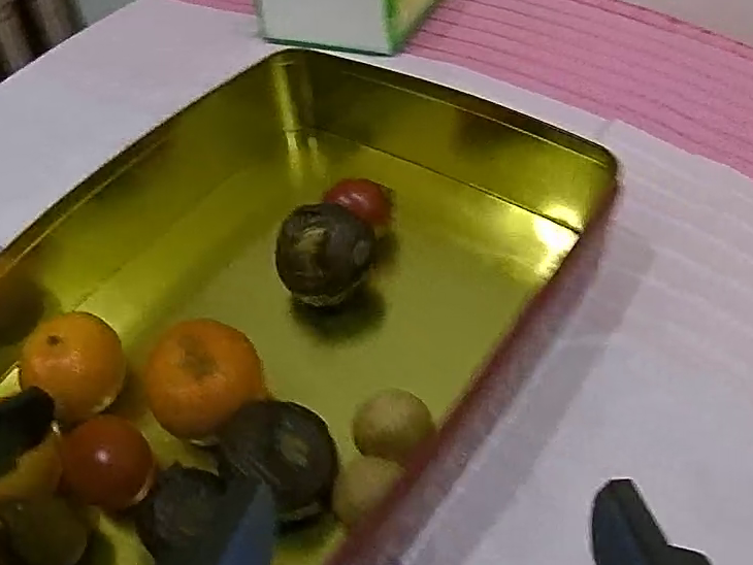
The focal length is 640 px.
### If this picture were rotated 90 degrees clockwise, which of the dark fruit located at (323, 247) or the orange fruit located at (71, 355) would be further left?
the orange fruit

### If the items were numbered upward starting from the bottom of the picture, which of the dark fruit located at (323, 247) or the orange fruit located at (71, 355) gets the smaller number?
the orange fruit

### Which way, right or left in the image, would the orange fruit located at (71, 355) be shoved if the dark fruit located at (323, 247) were pushed straight into it?
left

### If the orange fruit located at (71, 355) were knocked straight sideways toward the farther of the photo's left and right edges, which edge would it head for, left or right?
right

